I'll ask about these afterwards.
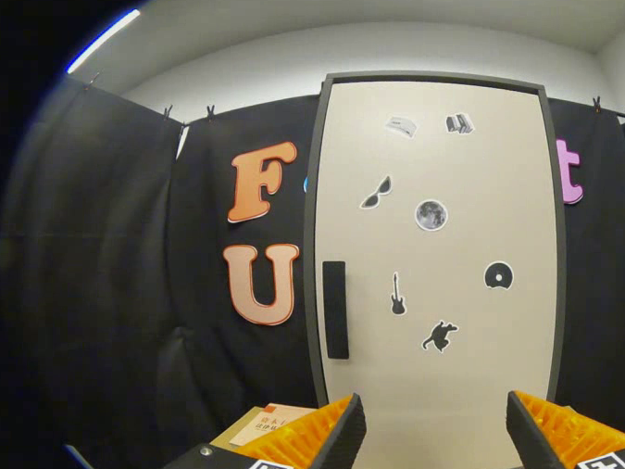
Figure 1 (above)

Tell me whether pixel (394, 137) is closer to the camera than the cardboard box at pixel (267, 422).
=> Yes
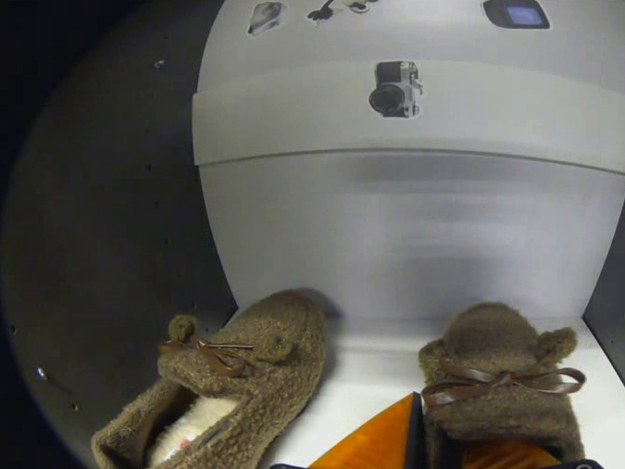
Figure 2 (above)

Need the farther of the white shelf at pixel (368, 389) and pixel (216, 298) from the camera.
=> Pixel (216, 298)
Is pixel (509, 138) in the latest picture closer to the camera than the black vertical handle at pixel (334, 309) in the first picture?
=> Yes
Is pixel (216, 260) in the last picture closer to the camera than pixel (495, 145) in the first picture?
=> Yes
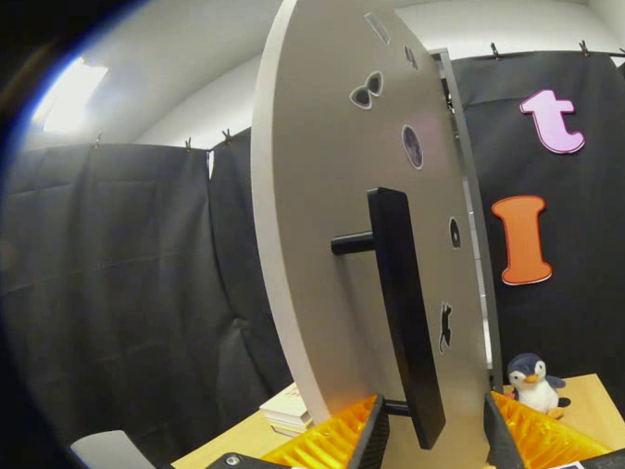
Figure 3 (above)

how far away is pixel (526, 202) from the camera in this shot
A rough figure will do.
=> 76 centimetres
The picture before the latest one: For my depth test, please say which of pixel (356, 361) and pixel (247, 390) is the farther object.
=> Pixel (356, 361)
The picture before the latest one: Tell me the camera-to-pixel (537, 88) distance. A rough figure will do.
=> 15 centimetres
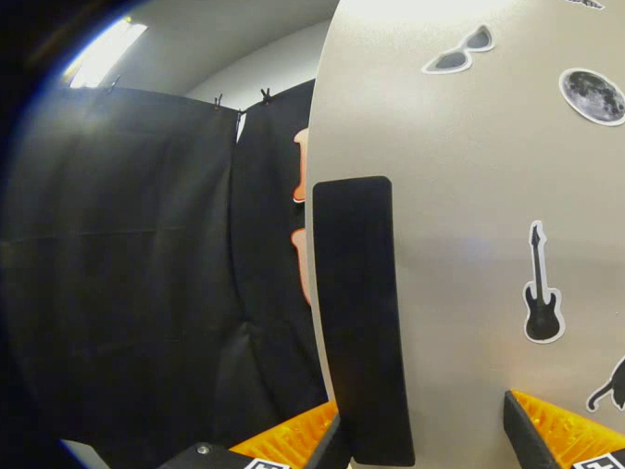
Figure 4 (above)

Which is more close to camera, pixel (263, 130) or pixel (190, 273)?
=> Pixel (190, 273)
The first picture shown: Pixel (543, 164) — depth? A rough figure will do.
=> 34 centimetres
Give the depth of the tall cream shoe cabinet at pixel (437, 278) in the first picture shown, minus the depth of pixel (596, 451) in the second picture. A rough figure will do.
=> 29 centimetres
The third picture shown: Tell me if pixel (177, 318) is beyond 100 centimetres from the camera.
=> Yes
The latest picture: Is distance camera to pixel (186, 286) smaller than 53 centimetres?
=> No
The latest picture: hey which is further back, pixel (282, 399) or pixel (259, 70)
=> Pixel (259, 70)
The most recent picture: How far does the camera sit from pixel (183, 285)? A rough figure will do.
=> 106 centimetres
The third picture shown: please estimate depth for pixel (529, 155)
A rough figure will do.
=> 76 centimetres
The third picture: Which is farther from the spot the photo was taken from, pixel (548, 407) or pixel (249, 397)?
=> Pixel (249, 397)
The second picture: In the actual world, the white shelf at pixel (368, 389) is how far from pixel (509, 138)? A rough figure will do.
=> 23 centimetres
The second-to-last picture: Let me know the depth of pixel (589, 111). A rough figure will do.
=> 64 centimetres
